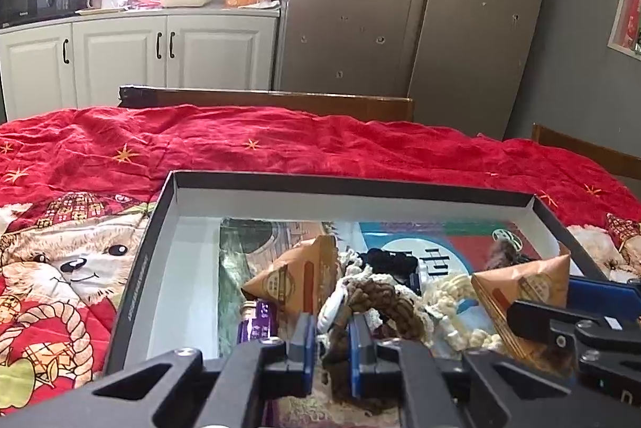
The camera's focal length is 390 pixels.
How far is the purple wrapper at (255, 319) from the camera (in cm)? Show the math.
Real size ~ 2.0 cm
Endpoints: (239, 323), (276, 315)
Apparent size = sqrt((276 - 239)**2 + (323 - 315)**2) = 38 px
Distance = focal length * real size / apparent size = 390 * 2.0 / 38 = 20.5 cm
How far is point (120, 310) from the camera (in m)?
0.166
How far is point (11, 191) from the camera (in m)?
0.279
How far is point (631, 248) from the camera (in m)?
0.355
